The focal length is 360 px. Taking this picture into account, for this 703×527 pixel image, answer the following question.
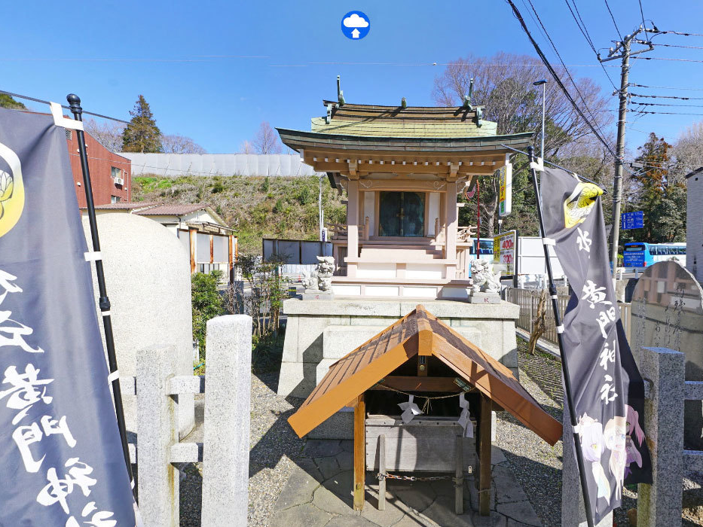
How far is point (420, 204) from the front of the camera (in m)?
9.04

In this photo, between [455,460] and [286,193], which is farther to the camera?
[286,193]

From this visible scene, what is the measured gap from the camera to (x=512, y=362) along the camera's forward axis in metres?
6.63

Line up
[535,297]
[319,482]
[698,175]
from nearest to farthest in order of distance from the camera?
1. [319,482]
2. [535,297]
3. [698,175]

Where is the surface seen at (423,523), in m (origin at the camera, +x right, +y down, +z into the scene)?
(0.75, 2.64, 3.56)

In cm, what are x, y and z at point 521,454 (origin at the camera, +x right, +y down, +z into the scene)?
(242, 270, 486)

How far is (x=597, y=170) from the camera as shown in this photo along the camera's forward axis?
2608 centimetres

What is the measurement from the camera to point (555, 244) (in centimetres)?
234

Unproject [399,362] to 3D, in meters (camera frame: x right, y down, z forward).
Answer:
(0.43, 0.85, 3.03)

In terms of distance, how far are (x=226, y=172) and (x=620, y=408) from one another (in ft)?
151

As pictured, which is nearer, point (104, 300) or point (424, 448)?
point (104, 300)

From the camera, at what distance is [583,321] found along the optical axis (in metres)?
2.47

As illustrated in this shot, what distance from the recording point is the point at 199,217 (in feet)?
68.2

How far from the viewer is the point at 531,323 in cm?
1088

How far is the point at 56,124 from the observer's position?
2260mm

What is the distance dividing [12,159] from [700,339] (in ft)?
19.4

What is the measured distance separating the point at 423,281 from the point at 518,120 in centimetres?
2202

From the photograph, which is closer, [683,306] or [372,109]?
[683,306]

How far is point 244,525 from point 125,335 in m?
2.77

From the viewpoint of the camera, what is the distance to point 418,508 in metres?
3.77

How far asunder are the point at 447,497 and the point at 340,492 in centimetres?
122

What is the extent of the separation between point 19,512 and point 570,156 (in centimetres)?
3230

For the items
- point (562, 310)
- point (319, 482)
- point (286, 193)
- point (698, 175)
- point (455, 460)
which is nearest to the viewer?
point (455, 460)
